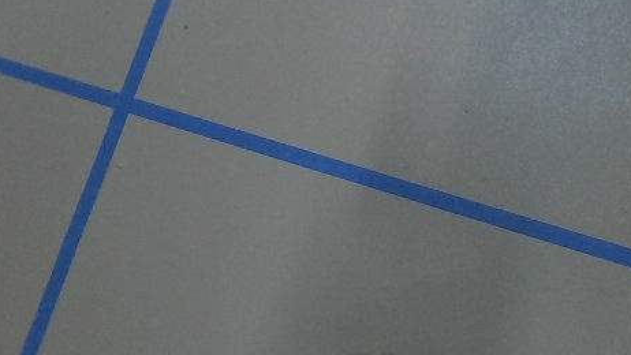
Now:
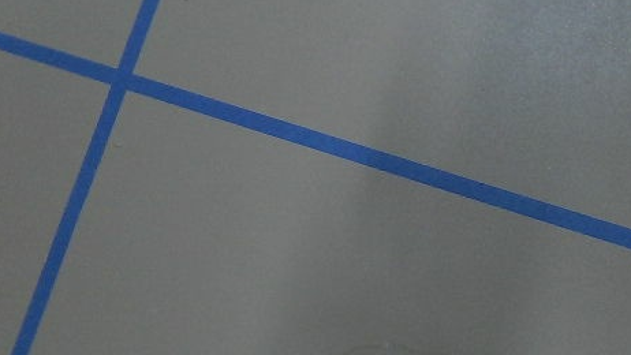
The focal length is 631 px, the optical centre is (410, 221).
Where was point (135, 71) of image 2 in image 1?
[137, 96]
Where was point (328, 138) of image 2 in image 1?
[321, 158]
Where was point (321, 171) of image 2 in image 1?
[314, 189]
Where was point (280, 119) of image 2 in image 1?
[275, 140]
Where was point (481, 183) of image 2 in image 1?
[465, 199]
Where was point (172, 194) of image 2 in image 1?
[172, 212]
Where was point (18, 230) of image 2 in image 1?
[23, 247]
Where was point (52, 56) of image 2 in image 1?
[57, 82]
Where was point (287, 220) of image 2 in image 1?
[282, 236]
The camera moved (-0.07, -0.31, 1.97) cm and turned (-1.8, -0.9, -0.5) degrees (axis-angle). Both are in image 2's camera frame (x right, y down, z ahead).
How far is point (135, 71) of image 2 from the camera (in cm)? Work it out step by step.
In image 1: (137, 96)
Lens distortion: small
Without the rotation = (137, 96) rotated by (1.8, 0.9, 0.5) degrees = (148, 74)
Disparity in x = 148 − 135 = 13 px
Pixels from centre = 148 − 410 = -262 px
Depth = (focal length × move right − pixels from centre × move ahead) / disparity = (631 × (-0.07) − (-262) × 1.97) / 13 = (-44.17 − (-516.14)) / 13 = 471.97 / 13 = 36.3 cm
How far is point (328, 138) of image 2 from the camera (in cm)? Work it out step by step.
In image 1: (321, 158)
Lens distortion: small
Without the rotation = (321, 158) rotated by (1.8, 0.9, 0.5) degrees = (331, 137)
Disparity in x = 331 − 328 = 3 px, too small to triangulate
Estimated depth ≈ 35.2 cm
